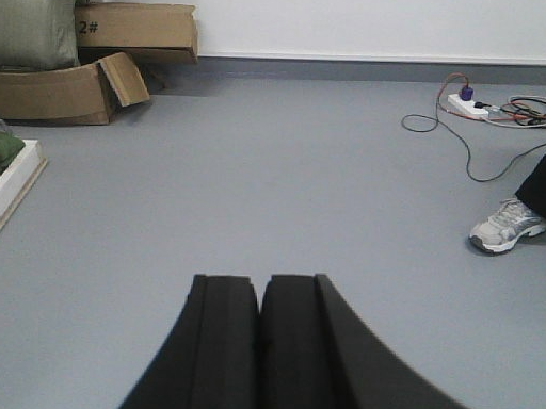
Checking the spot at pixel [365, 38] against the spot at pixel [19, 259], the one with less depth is the spot at pixel [19, 259].
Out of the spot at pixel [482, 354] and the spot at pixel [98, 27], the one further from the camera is the spot at pixel [98, 27].
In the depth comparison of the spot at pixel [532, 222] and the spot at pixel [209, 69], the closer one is the spot at pixel [532, 222].
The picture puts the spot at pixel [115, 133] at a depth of 2.1 meters.
